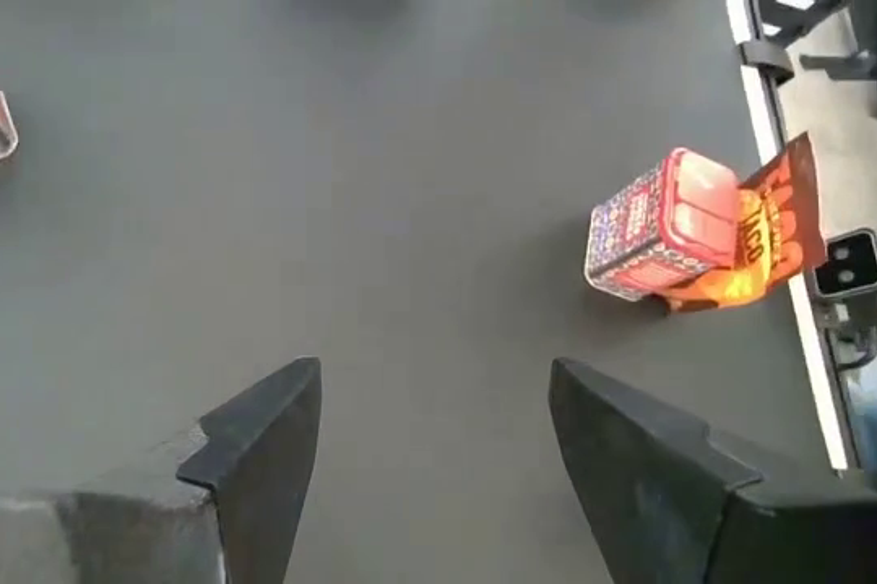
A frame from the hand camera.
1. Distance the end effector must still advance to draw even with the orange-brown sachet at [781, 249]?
about 17.9cm
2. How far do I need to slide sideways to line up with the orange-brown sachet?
right by 20.3cm
